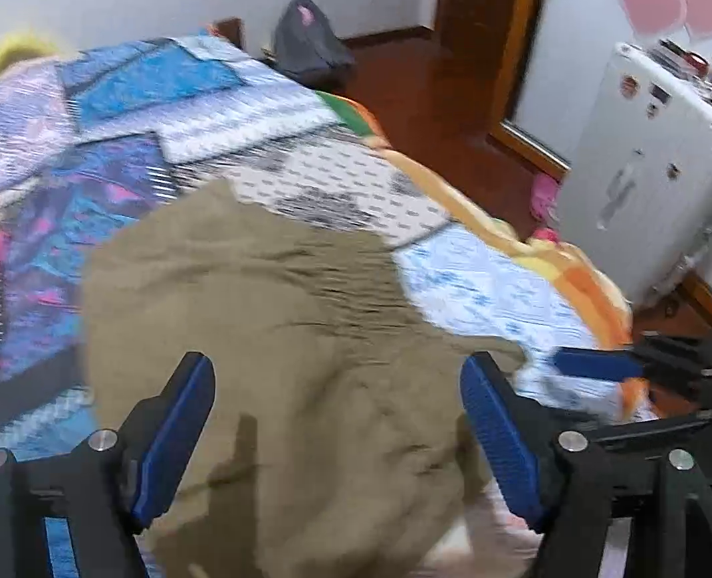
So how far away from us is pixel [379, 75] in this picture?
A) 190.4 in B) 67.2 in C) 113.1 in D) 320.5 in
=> B)
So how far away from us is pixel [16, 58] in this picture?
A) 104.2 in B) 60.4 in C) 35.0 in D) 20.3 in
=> C)
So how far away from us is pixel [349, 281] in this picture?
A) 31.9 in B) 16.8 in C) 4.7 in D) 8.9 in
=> D)
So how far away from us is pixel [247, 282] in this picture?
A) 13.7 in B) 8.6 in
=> B)
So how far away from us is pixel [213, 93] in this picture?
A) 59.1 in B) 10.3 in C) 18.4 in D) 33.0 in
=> C)
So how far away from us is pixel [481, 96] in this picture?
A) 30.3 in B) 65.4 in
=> B)
